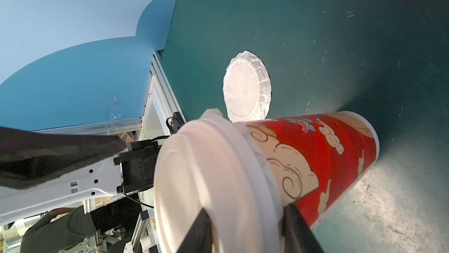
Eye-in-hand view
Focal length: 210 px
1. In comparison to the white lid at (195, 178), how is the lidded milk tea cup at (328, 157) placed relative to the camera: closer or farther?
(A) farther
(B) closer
A
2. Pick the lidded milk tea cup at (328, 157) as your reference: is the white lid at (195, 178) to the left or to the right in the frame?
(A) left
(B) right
A
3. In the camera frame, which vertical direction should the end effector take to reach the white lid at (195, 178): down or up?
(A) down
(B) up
B
